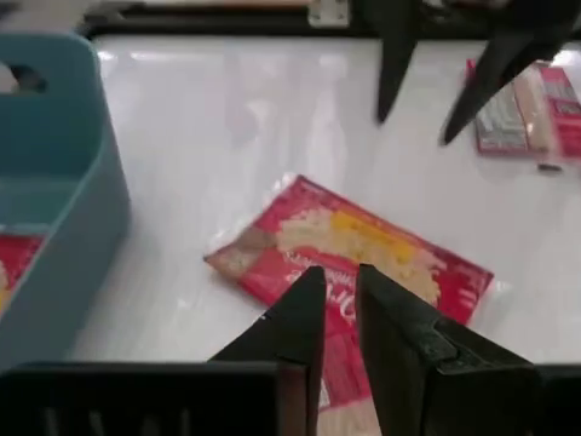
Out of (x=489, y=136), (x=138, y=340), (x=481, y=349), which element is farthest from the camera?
(x=489, y=136)

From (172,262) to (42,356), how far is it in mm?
96

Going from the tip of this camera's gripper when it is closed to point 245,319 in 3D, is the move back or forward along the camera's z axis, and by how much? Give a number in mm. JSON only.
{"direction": "forward", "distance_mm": 138}

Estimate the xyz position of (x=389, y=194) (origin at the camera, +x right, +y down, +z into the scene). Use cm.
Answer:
(7.9, -1.9, 31.3)

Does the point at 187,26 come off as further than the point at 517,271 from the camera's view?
Yes

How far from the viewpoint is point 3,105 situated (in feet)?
0.902

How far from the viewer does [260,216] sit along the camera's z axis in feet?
0.975

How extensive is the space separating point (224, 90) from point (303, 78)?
8.7 centimetres

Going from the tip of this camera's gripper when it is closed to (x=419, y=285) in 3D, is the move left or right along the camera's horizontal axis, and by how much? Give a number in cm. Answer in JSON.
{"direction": "right", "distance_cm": 6.8}

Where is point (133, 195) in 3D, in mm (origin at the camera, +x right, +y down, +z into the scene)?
(-127, -18, 322)

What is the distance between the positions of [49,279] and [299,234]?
0.505 feet

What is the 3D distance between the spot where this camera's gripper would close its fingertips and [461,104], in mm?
135

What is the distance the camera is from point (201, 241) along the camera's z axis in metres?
0.289

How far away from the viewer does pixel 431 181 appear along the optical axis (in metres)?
0.322

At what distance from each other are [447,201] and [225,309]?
0.188 m

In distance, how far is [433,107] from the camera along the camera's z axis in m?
0.391

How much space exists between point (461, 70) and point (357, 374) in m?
0.377

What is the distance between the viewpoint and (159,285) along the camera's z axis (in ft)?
0.871

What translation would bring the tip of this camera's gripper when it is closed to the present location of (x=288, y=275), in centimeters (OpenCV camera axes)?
(-1.5, 1.7, 14.8)

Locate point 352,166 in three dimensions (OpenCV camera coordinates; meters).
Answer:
(0.054, -0.044, 0.337)

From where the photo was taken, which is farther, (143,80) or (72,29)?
(72,29)

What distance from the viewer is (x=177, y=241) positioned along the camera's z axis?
29.0 cm

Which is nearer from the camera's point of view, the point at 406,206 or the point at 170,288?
the point at 170,288

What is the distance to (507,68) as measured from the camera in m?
0.196

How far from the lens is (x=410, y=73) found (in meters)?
0.437

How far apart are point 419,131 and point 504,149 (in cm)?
7.6

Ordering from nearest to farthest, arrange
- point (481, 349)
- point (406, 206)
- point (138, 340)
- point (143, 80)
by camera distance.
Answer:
point (481, 349), point (138, 340), point (406, 206), point (143, 80)
